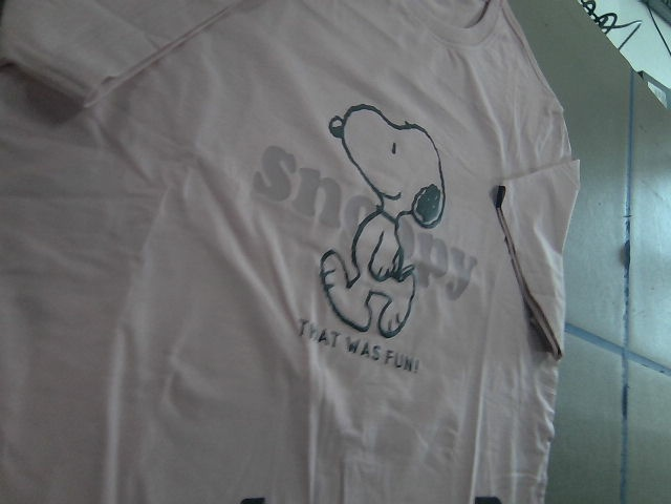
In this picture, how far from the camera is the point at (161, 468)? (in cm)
24.2 centimetres
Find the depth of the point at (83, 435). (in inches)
8.8 inches
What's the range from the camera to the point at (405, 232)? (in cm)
36.5 centimetres
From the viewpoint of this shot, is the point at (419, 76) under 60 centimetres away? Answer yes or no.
Yes
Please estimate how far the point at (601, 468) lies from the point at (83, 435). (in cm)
50.8 centimetres
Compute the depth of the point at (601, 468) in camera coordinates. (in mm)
510 millimetres
